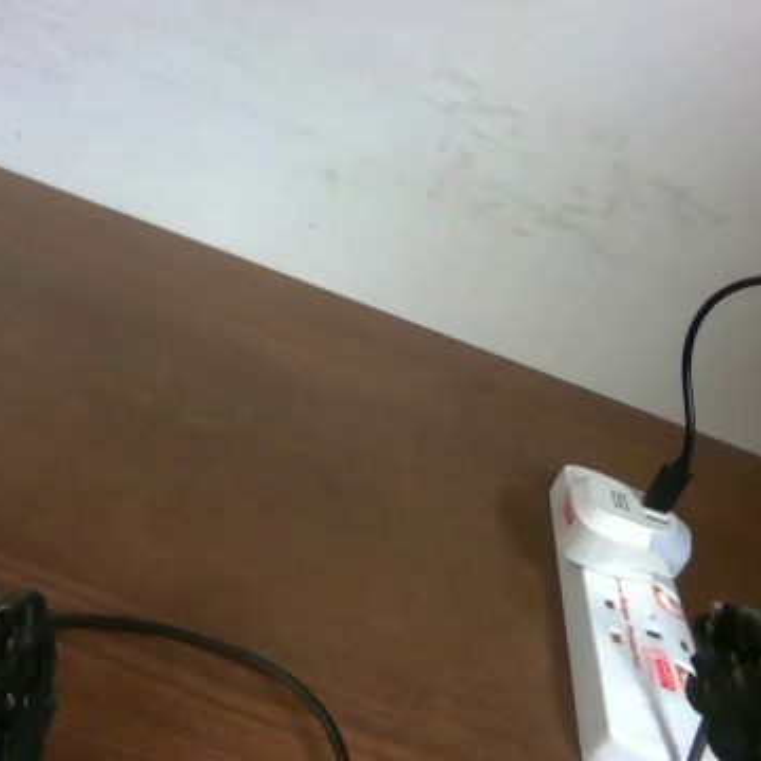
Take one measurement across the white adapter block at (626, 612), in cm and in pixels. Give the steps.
Actual size ~ 6.5 cm
Opposite edges: (564, 619), (682, 607)
Apparent size = sqrt((682 - 564)**2 + (619 - 607)**2) = 119 px
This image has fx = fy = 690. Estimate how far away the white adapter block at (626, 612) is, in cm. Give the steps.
Depth = focal length * actual size / apparent size = 690 * 6.5 / 119 = 37.7 cm
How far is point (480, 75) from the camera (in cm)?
53.1
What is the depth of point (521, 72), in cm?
52.7
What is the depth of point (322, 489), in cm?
38.9
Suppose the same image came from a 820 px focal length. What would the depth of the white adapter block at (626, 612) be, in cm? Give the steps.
Depth = focal length * actual size / apparent size = 820 * 6.5 / 119 = 44.8 cm
